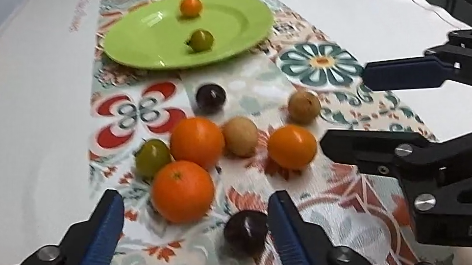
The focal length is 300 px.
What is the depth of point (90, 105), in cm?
30.4
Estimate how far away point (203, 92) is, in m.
0.258
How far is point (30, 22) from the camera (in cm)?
58.5
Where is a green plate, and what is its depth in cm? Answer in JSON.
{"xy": [148, 39], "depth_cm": 38.4}
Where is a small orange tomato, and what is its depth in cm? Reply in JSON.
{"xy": [189, 6], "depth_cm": 39.8}
